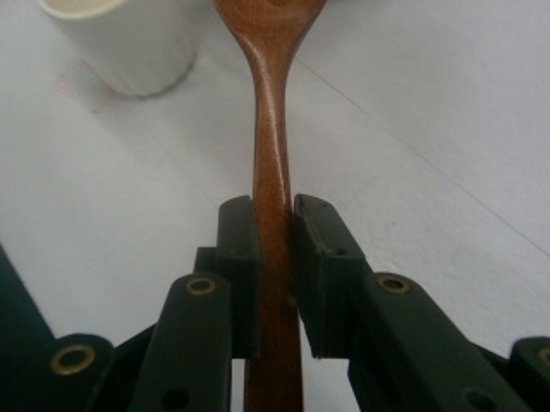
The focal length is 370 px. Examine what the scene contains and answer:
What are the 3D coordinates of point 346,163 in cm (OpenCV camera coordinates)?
(3.6, -2.2, 19.6)

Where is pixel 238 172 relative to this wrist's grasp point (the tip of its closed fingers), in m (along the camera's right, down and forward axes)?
(-0.018, -0.027, 0.089)

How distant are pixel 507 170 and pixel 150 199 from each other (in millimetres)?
180

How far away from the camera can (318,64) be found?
8.49 inches

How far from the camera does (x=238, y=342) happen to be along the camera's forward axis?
7.6 centimetres

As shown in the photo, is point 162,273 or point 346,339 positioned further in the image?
point 162,273

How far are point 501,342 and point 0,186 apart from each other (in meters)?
0.28

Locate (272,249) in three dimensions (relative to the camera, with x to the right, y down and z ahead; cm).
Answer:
(-0.1, 1.1, 9.5)

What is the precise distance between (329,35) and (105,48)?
0.410ft

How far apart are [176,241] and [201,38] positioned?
0.13 m

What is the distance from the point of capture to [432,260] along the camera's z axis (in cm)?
17.9

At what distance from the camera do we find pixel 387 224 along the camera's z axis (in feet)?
0.61

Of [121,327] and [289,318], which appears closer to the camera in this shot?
[289,318]

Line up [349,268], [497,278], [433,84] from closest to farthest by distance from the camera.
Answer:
1. [349,268]
2. [497,278]
3. [433,84]

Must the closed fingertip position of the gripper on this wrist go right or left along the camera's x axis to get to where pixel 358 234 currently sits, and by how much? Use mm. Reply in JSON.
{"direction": "right", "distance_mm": 42}

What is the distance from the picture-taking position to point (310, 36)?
0.22 meters

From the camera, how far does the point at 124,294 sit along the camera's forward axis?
18.8cm

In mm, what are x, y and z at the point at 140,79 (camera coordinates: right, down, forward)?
(-76, -71, 202)

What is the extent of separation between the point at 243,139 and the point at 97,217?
0.09m

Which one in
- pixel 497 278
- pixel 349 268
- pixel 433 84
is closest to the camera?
pixel 349 268

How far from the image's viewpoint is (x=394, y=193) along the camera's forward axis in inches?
7.46

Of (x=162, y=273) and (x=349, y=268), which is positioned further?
(x=162, y=273)

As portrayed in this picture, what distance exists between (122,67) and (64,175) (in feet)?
0.25

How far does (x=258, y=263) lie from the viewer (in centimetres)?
7.4

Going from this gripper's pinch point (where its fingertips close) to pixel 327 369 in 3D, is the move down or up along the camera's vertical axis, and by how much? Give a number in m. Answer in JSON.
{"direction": "down", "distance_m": 0.065}

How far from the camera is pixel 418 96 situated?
20.3 cm

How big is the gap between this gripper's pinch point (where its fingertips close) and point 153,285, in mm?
102
